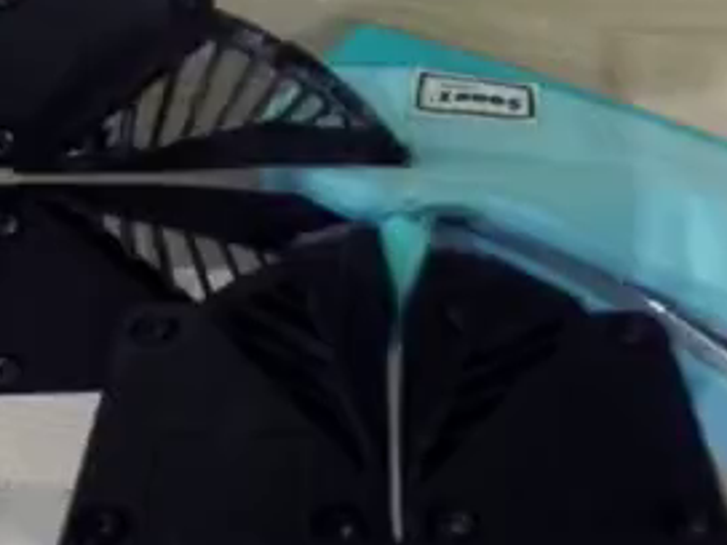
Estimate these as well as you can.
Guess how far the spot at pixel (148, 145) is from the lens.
about 20.1 centimetres
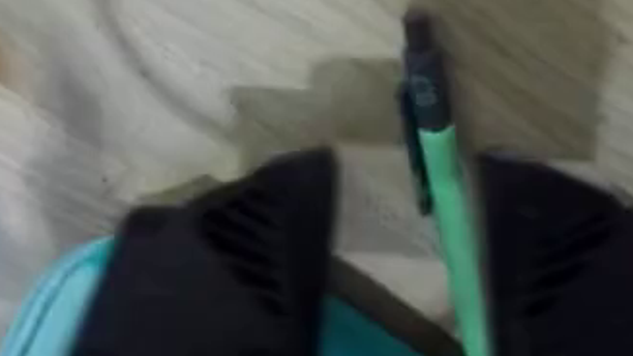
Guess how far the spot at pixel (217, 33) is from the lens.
about 19.7 centimetres
